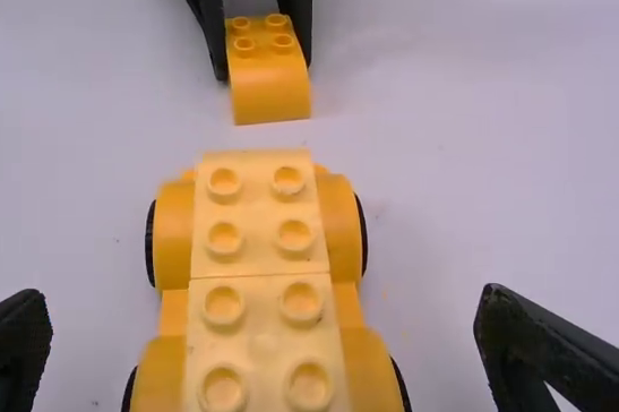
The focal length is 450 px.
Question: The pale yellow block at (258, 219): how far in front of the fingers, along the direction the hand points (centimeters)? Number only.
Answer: 2.1

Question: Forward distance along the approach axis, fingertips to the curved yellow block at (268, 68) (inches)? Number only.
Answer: 4.2

